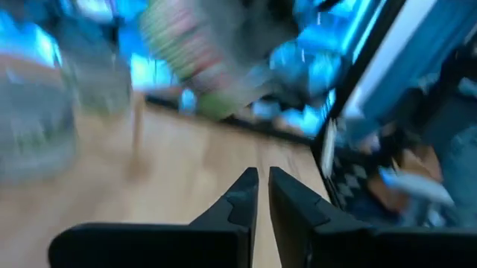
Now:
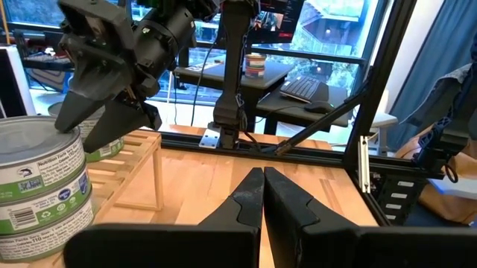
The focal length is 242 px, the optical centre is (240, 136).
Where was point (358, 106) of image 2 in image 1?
[332, 95]
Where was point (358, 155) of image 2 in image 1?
[324, 141]
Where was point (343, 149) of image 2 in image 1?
[312, 132]
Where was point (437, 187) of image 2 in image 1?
[385, 179]
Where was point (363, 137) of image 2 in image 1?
[331, 125]
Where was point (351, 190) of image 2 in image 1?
[313, 172]
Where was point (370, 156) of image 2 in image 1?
[335, 145]
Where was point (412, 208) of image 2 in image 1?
[361, 196]
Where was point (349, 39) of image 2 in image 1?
[337, 31]
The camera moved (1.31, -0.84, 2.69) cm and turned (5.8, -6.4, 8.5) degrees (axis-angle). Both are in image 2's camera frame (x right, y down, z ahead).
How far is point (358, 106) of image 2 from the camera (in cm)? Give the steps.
Match in image 1: (332, 95)
Lens distortion: small
Corrected for the turn = (332, 95) rotated by (-5.8, 6.4, -8.5) degrees = (357, 103)
Shift in y = 103 - 106 = -3 px, too small to triangulate
Estimated depth ≈ 66.0 cm
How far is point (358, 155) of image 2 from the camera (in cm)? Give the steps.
Match in image 1: (324, 141)
Lens distortion: small
Corrected for the turn = (324, 141) rotated by (-5.8, 6.4, -8.5) degrees = (358, 151)
Shift in y = 151 - 155 = -4 px, too small to triangulate
Estimated depth ≈ 65.8 cm
